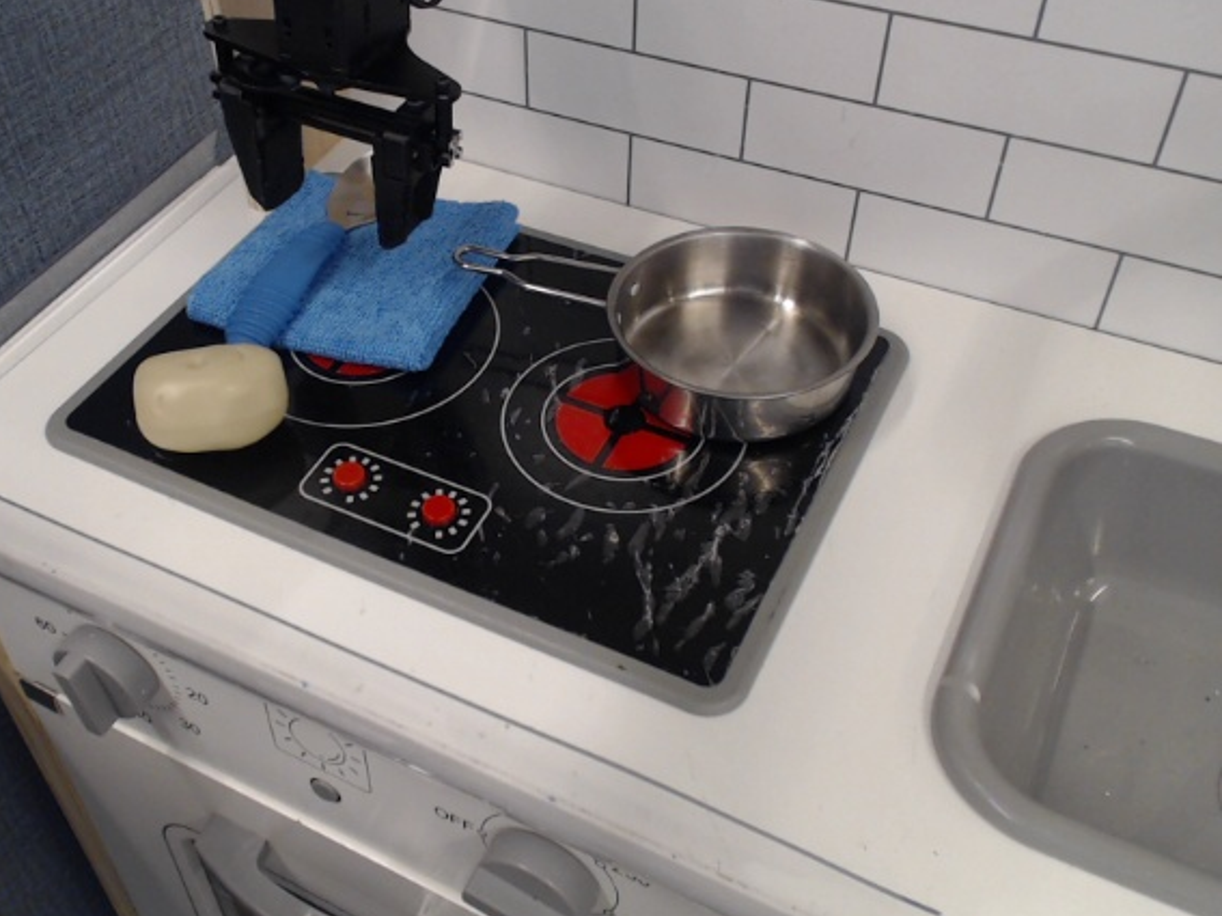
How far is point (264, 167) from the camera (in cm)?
49.5
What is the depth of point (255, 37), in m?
0.470
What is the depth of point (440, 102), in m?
0.444
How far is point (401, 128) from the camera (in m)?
0.455
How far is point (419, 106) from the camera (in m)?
0.460
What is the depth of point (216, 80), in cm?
48.7
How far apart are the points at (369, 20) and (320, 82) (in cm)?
2.7
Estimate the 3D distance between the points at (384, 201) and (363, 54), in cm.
5.1
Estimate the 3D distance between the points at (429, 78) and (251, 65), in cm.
7.2
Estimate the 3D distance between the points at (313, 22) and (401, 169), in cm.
5.6
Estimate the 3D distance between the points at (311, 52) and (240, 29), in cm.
4.2
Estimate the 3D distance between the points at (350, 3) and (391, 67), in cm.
2.8
